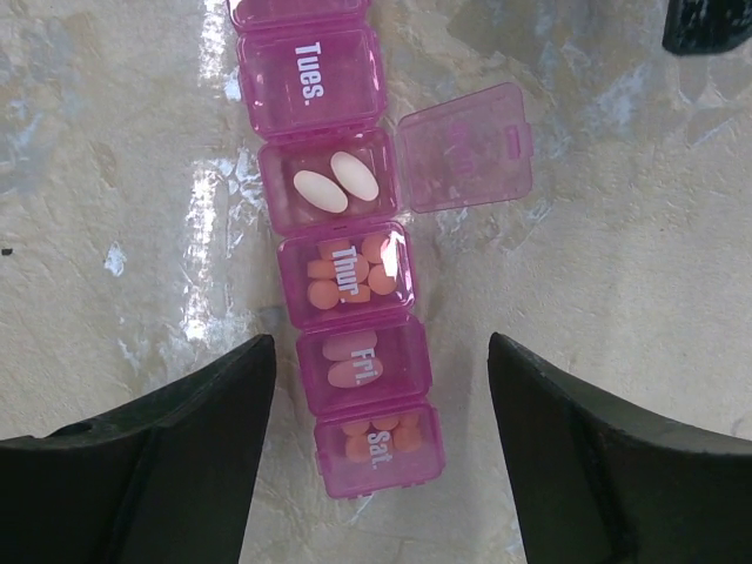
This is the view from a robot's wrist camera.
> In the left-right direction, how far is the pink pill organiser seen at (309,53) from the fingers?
left 2.0 cm
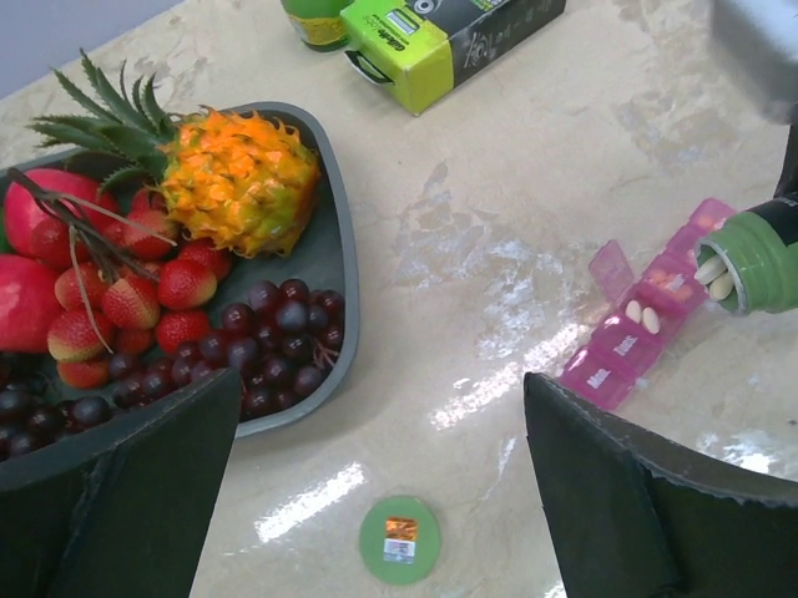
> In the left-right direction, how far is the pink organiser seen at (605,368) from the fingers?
right 13.5 cm
